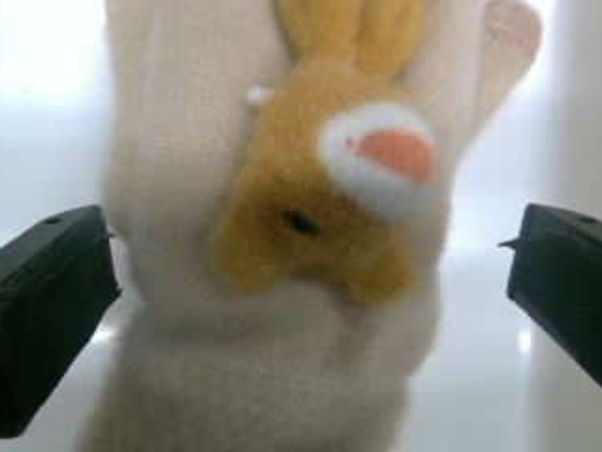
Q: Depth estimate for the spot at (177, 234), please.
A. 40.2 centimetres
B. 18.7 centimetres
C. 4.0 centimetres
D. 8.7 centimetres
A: D.
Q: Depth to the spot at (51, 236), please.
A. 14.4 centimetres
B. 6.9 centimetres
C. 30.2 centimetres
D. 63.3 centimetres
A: B.
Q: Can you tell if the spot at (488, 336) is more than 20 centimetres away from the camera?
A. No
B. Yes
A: A.
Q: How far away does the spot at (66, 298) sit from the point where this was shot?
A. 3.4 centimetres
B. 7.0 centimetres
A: B.
